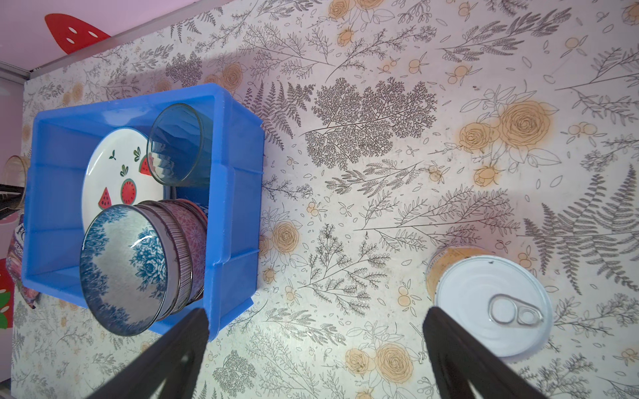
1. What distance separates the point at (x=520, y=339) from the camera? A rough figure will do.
about 0.16 m
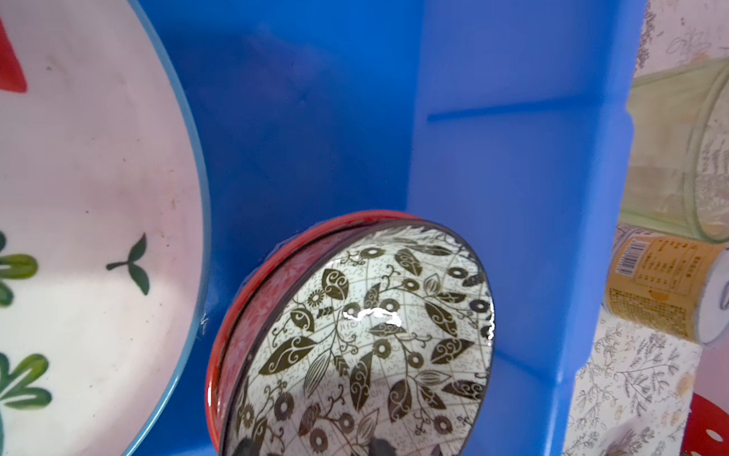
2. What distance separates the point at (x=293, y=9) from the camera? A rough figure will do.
about 0.17 m
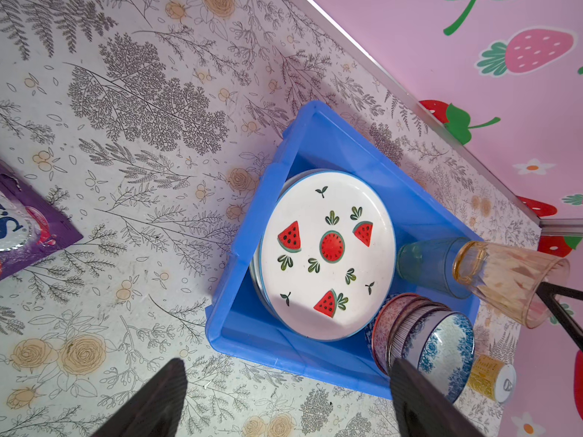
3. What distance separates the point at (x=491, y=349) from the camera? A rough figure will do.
about 0.57 m
